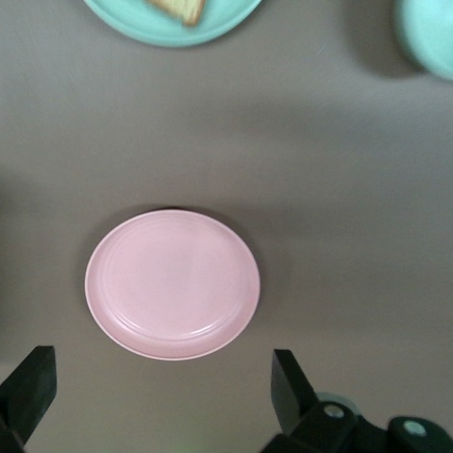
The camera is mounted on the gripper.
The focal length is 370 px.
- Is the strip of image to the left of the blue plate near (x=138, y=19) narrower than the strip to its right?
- yes
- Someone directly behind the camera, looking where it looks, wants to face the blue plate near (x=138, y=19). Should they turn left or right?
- left
